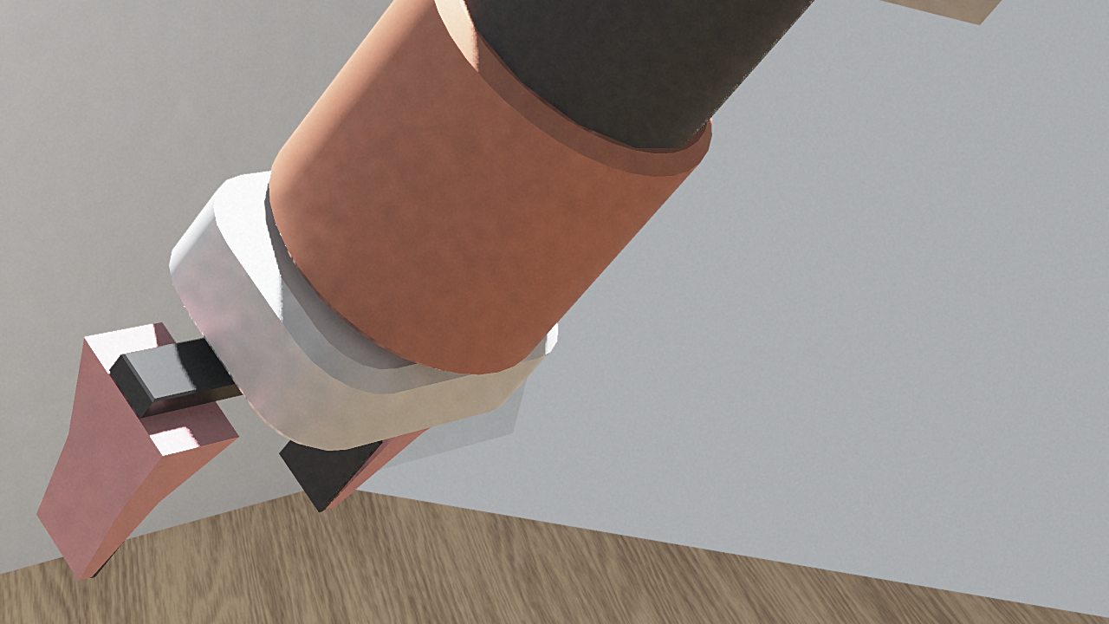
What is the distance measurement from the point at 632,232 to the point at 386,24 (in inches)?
2.40

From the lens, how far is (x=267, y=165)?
3982 millimetres

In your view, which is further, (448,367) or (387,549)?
(387,549)

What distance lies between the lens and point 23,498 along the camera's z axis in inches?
147.06

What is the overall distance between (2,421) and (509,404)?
4.889 ft

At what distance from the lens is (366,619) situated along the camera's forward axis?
3.92 meters

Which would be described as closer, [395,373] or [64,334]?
[395,373]

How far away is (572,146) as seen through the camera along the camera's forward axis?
468 mm

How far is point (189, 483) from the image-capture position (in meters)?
4.09

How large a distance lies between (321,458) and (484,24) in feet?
0.52

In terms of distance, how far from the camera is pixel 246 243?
502 millimetres

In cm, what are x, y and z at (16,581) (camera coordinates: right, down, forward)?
(-77.1, 38.7, 373.5)

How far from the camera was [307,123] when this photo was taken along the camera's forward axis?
50.7 centimetres

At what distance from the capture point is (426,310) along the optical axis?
49.3 cm

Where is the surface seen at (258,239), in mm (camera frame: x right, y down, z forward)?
(-57, -14, 503)

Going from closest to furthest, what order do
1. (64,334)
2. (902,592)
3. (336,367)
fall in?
(336,367) < (64,334) < (902,592)

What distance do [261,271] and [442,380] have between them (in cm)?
4.2

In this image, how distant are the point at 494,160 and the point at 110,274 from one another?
332.0 cm

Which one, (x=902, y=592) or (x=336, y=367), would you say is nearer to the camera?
(x=336, y=367)

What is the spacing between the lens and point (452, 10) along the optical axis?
1.549 feet

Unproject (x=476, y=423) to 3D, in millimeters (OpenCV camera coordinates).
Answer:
(-145, 208, 4865)

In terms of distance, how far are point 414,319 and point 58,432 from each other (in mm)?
3335

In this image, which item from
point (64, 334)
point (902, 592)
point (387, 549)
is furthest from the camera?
point (902, 592)
